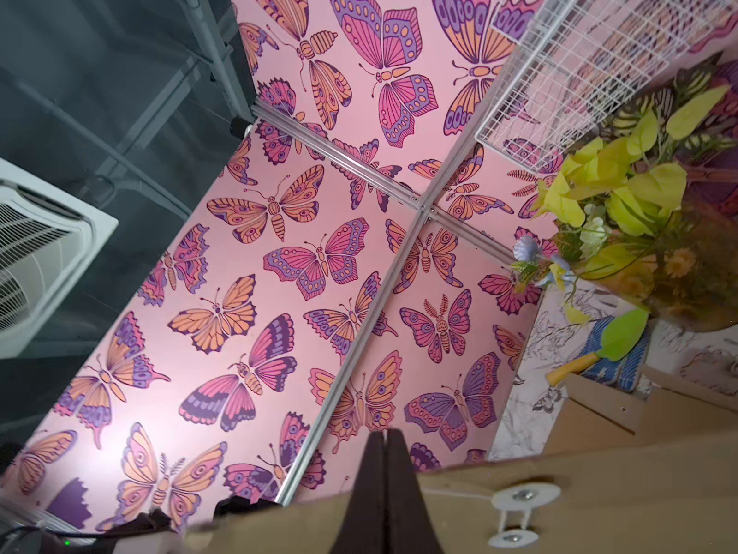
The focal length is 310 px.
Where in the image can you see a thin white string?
[470, 495]

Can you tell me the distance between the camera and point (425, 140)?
0.679 meters

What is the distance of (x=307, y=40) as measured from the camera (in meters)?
0.614

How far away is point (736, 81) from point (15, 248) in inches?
99.38

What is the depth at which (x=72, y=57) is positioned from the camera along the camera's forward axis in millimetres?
2139

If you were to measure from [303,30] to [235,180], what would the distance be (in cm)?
41.2

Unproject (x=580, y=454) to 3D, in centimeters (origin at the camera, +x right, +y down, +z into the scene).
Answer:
(6.9, 5.3, 9.8)

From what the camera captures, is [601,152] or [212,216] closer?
[601,152]

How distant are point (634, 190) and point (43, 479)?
115.4 cm

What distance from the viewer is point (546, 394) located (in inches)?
25.28

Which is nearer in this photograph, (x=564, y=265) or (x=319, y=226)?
(x=564, y=265)

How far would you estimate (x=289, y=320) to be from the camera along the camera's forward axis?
824 mm

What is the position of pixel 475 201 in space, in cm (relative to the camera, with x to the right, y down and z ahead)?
(27.1, -18.0, 77.4)

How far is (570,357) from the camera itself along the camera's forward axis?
24.48 inches

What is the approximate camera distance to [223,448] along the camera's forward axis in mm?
759

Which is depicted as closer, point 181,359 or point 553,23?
point 553,23

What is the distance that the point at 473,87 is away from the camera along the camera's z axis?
1.680ft

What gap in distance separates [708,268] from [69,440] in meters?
1.189
